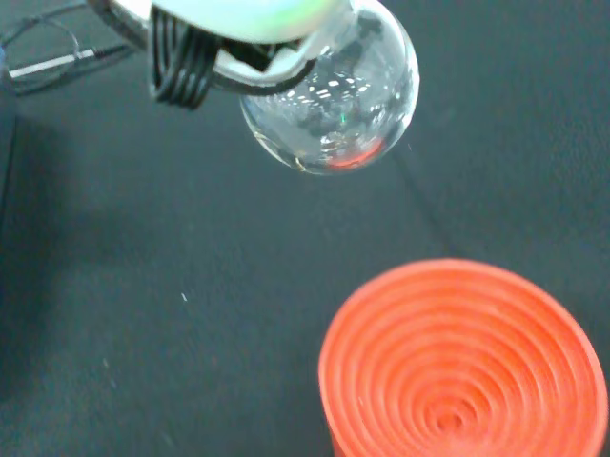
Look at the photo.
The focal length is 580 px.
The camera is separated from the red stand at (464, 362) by 244 millimeters.
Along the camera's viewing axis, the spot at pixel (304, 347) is 280 millimeters out.
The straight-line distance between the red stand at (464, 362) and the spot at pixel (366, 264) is 84 millimeters.
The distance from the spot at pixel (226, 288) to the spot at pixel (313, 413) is 86 millimeters.
